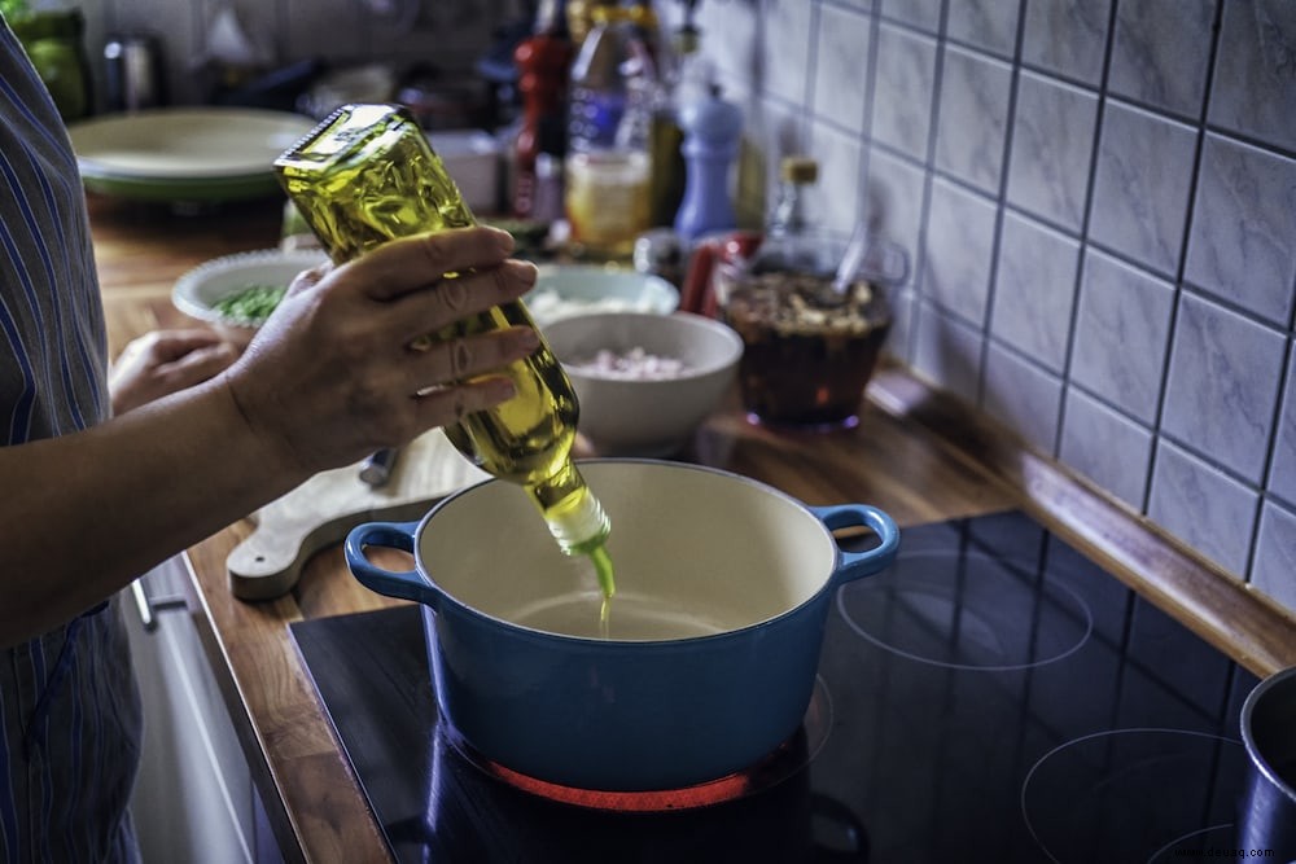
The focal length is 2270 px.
The olive oil bottle seen at (x=419, y=197) appears at a camera distance of 1.17 m.
Relative to the camera, the stove burner ring seen at (x=679, y=797) sits at a depth of 1.29 m.
In this image, the depth of the white ceramic bowl seen at (x=646, y=398) is roughly 1.63 m.
